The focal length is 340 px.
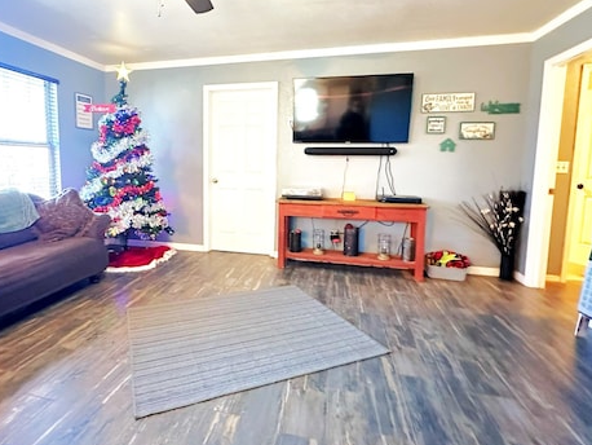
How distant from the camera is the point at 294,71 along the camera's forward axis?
3.90 metres

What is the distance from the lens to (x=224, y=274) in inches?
141

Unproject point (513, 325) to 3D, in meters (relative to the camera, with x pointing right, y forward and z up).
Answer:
(1.56, 2.82, -0.73)

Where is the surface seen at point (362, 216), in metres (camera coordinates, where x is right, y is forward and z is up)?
(0.66, 3.68, 0.08)

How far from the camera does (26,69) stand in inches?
120

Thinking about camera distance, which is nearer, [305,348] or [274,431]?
[274,431]

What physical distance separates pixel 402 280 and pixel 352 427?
2.27 m

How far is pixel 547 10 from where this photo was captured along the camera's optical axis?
9.78 feet

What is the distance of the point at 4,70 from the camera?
9.41 ft

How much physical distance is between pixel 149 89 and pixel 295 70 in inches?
76.1

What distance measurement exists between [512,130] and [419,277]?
1782 mm

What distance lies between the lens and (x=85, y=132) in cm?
397

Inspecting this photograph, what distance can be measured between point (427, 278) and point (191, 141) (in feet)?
10.4

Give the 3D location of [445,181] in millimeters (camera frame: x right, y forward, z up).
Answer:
(1570, 3911, 463)

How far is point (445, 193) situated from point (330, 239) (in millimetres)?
1333

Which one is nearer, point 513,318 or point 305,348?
point 305,348

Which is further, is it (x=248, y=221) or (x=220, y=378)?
(x=248, y=221)

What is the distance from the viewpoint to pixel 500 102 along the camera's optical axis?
371 centimetres

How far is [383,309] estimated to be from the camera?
2.96 metres

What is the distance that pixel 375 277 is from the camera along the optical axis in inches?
149

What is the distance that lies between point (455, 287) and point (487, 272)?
2.15ft

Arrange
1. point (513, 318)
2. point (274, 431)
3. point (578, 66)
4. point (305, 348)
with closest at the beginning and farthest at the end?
point (274, 431) < point (305, 348) < point (513, 318) < point (578, 66)

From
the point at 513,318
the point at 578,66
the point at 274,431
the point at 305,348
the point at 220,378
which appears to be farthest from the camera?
the point at 578,66
